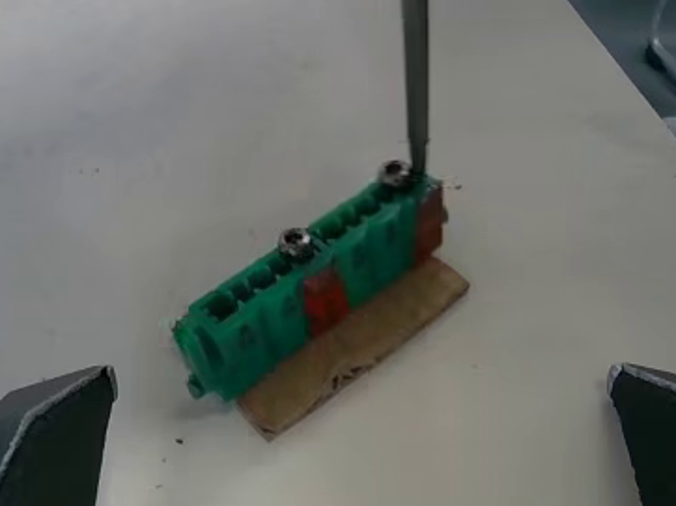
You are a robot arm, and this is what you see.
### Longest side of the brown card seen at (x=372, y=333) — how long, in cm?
4.3 centimeters

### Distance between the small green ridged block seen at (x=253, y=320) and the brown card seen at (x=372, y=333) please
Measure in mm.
22 millimeters

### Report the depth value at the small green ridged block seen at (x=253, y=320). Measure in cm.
10.6 centimeters

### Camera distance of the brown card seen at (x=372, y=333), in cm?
11.8 centimeters

